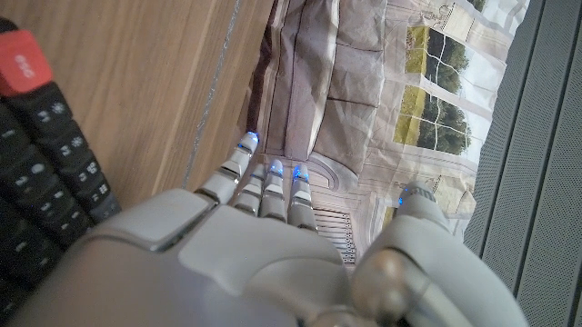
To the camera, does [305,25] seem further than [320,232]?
Yes

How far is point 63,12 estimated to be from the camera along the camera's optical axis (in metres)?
0.10

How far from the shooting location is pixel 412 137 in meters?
0.58

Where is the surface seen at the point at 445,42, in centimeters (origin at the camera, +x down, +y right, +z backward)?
(-36.1, 45.7, -61.7)

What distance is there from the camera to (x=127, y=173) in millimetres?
182

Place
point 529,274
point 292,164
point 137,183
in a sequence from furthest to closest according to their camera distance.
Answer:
point 529,274 > point 292,164 > point 137,183

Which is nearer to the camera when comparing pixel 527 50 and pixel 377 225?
pixel 377 225

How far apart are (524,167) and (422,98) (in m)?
1.05

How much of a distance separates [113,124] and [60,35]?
6.0 cm

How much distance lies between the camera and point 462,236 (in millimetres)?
670

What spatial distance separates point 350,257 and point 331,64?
510 millimetres

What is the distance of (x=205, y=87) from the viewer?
29.5 centimetres

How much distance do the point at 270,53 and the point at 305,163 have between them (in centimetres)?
31.7

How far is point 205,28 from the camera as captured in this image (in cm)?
24.4

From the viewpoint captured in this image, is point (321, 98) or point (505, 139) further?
point (505, 139)

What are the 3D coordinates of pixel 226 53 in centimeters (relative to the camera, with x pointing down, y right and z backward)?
(-18.0, -11.2, -33.7)

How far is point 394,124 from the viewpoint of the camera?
58.0cm

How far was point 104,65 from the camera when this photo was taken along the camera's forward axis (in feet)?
0.42

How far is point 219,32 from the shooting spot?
286 mm

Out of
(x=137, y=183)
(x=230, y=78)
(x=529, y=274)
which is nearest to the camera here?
(x=137, y=183)

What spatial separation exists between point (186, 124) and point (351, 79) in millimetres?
467

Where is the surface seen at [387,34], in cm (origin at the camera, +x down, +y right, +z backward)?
(-38.5, 28.4, -62.0)

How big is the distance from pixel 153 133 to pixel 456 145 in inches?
29.22
